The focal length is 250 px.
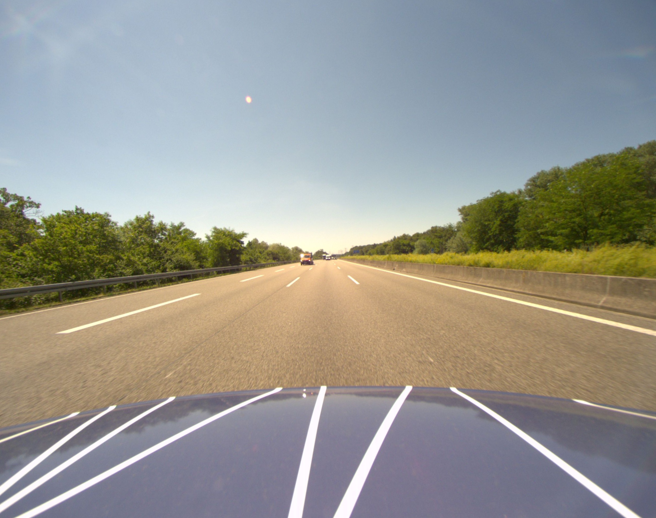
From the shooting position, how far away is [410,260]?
21516 millimetres

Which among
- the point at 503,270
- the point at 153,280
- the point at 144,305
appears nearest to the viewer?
the point at 144,305

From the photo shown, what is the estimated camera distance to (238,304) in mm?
9286

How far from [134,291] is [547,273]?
18749 millimetres

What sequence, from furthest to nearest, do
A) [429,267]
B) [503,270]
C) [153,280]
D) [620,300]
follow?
[429,267], [153,280], [503,270], [620,300]

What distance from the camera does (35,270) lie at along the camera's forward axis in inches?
496

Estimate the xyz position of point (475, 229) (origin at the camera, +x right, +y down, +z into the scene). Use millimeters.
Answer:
(27607, -5411, 47761)

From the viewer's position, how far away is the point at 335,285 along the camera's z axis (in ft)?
45.4

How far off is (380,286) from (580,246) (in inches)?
1421

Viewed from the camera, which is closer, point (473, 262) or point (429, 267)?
point (473, 262)

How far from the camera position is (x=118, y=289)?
47.8ft

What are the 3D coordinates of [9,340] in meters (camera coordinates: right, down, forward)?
(-7.26, 1.84, 5.60)

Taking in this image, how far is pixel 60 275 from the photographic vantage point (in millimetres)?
12751

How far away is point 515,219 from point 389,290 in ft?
144

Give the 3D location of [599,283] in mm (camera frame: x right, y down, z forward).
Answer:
(7020, 638, 6646)

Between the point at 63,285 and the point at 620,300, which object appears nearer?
the point at 620,300

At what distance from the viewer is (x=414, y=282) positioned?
14208 mm

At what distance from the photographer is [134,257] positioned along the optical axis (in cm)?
1844

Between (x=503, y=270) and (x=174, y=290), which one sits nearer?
(x=503, y=270)

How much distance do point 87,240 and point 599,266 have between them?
26254 millimetres

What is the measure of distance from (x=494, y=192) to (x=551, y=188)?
15.1 metres

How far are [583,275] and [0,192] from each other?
217 ft

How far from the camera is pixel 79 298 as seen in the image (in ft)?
40.0
